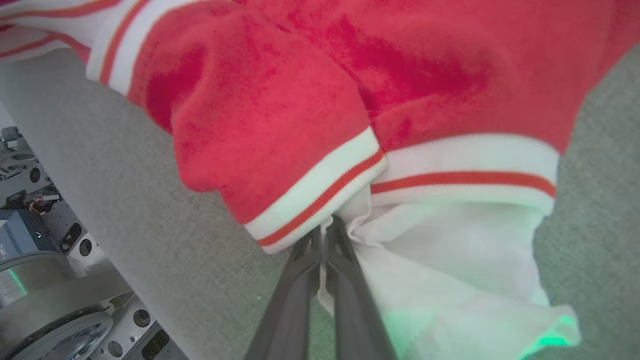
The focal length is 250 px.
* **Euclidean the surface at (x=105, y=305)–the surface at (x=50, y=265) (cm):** 8.8
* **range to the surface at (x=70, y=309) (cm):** 28.9
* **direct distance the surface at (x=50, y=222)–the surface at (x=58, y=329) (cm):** 24.7
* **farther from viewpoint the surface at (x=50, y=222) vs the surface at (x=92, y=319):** surface at (x=50, y=222)
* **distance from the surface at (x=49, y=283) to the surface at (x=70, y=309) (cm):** 4.8
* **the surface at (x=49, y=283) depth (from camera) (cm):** 29.7
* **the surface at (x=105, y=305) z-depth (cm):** 34.1
